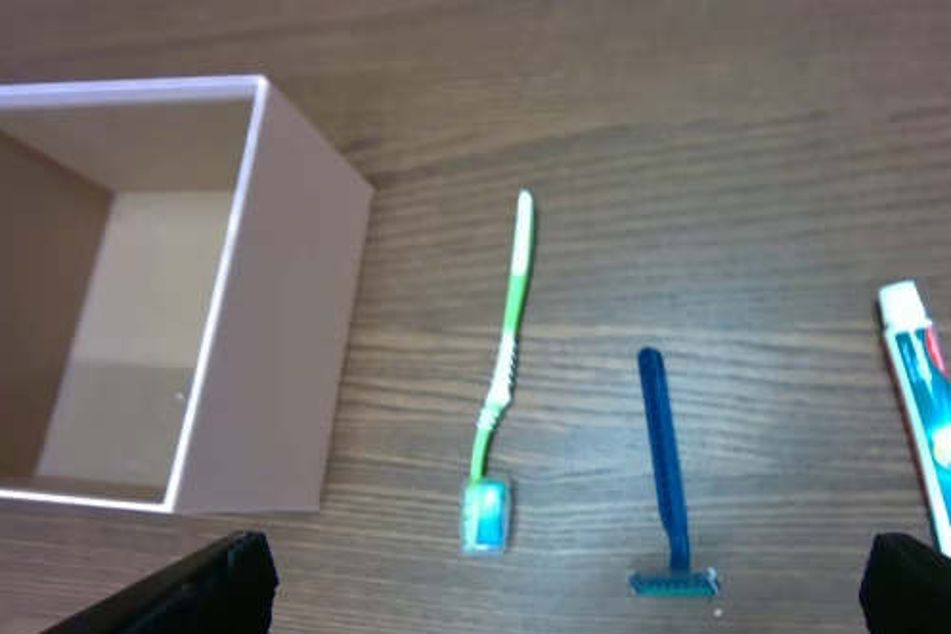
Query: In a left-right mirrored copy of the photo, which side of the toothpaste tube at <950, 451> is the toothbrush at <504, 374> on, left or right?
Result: right
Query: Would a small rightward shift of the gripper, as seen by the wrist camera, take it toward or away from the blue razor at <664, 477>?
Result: toward
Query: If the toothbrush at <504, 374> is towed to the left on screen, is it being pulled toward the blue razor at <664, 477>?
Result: no
